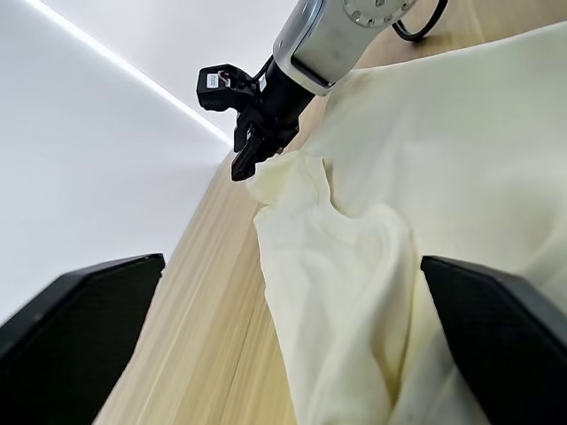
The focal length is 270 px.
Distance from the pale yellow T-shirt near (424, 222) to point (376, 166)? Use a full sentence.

Measured in 3D, the distance from point (376, 166) to the pale yellow T-shirt near (424, 222) is 77 mm.

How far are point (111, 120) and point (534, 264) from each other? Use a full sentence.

Point (111, 120) and point (534, 264) sit about 880 mm from each other.

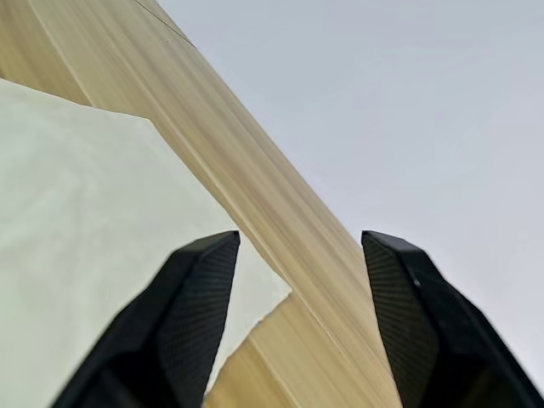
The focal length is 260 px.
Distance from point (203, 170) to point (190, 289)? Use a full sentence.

Measured in 3D, the distance from point (190, 289) to point (203, 170) is 301 mm.

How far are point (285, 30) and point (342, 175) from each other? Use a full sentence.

Point (285, 30) and point (342, 175) sit about 343 mm from each other.

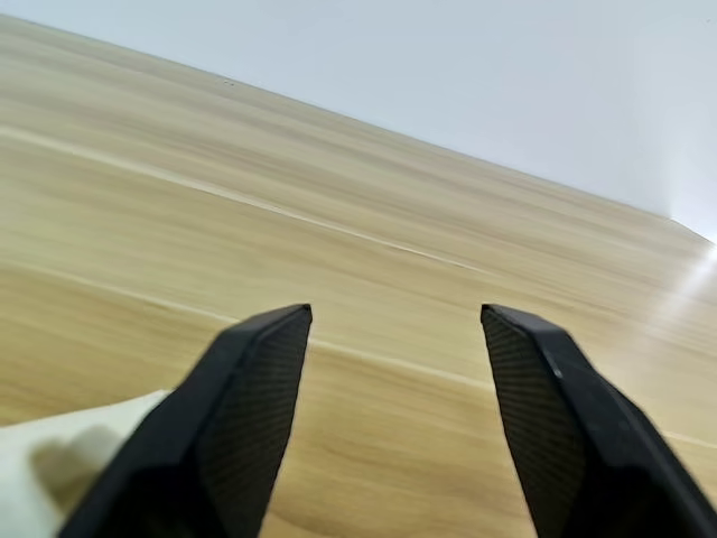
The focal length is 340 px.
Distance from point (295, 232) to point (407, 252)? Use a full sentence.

Measured in 3D, the distance from point (407, 252) to point (295, 232) is 83 mm.

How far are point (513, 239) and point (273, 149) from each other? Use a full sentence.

Point (513, 239) and point (273, 149) sit about 252 mm from each other.

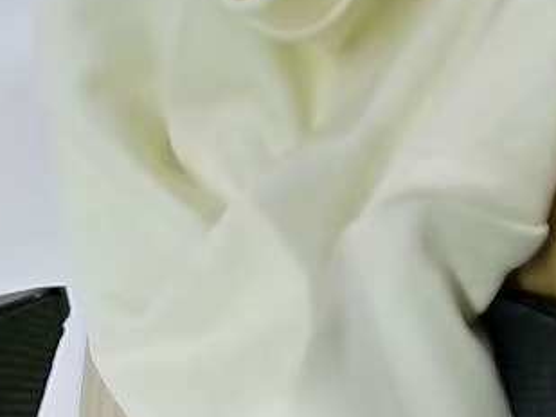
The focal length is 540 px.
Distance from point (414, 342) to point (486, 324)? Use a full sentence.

Measured in 3D, the distance from point (486, 324) to point (414, 342) is 14 mm.

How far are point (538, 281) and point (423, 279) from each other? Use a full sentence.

Point (538, 281) and point (423, 279) sit about 21 mm from each other.

